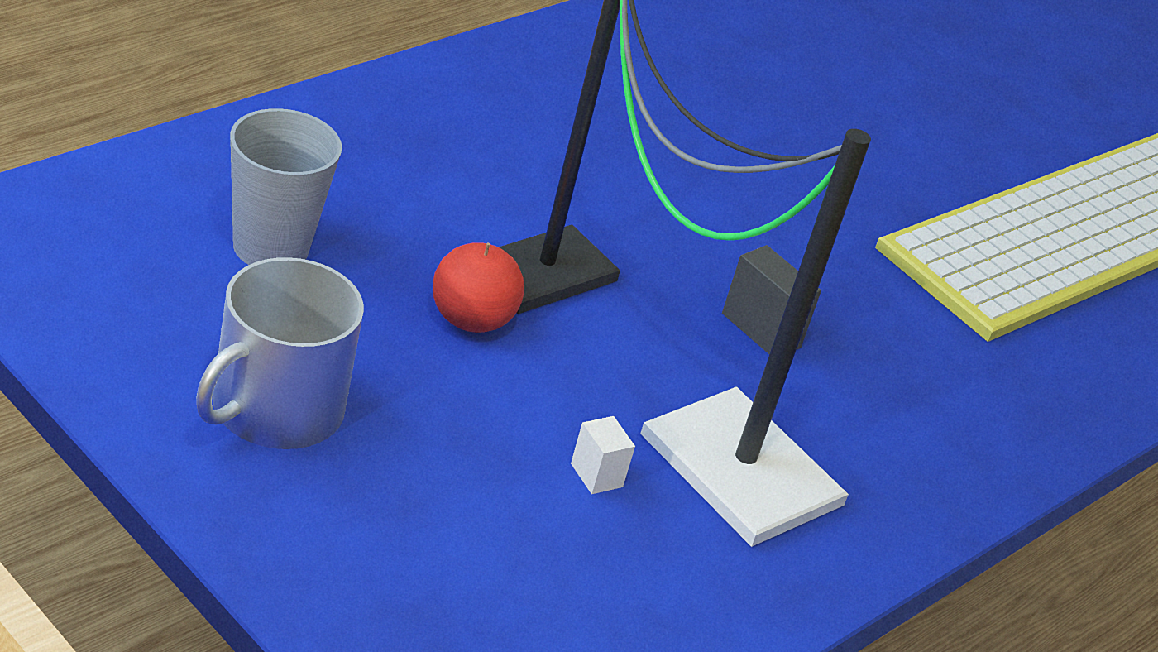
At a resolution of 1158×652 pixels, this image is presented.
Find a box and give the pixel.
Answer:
[762,295]

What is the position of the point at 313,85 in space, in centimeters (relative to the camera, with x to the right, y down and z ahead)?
(-22.1, -20.0, 177.9)

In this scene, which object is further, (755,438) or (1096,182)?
(1096,182)

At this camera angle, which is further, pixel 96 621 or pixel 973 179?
pixel 96 621

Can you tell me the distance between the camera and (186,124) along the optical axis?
1.701 m

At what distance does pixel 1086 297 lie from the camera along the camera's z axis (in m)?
1.768

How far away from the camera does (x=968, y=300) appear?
1.712 metres

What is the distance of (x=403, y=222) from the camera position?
5.449 ft

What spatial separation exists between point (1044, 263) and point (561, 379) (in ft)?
1.510

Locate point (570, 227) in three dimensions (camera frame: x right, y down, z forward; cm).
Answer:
(-0.7, -7.7, 167.5)

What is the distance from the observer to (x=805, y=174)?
1828mm

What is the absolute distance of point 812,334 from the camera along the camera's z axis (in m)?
1.659

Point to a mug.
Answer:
(281, 374)

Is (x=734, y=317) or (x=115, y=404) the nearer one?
(x=115, y=404)

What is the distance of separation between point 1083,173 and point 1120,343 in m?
0.216

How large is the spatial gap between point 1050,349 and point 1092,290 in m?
0.089

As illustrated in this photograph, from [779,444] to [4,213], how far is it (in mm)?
592

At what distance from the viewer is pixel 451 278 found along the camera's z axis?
5.058 feet

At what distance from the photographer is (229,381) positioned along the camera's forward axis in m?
1.424
